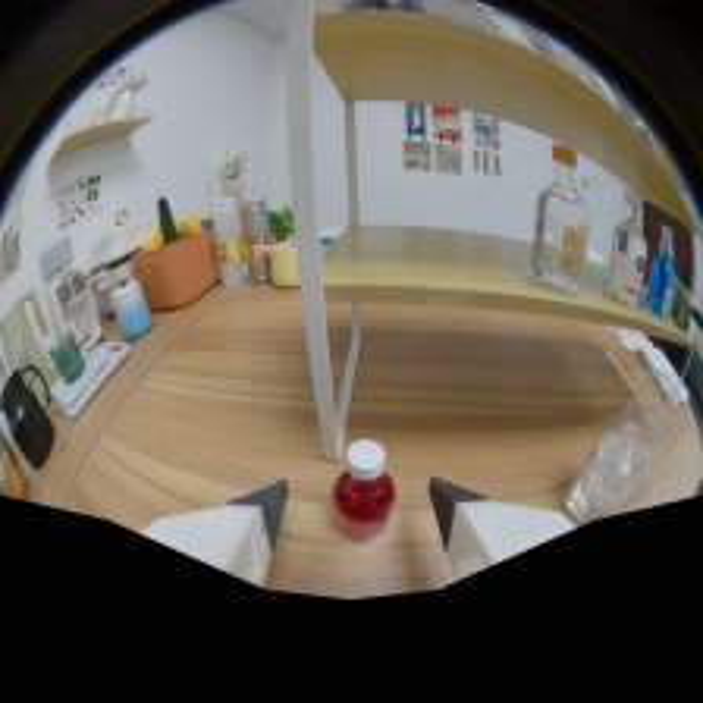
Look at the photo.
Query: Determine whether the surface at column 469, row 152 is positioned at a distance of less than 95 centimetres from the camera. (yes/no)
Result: no
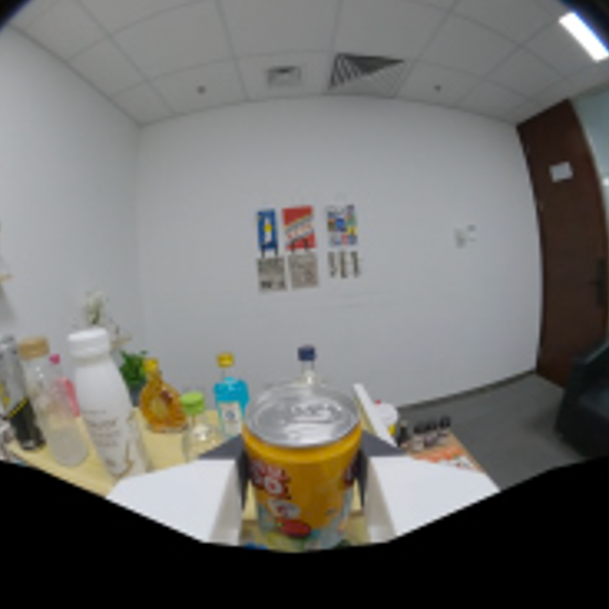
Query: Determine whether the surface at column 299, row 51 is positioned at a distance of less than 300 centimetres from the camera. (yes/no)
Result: yes
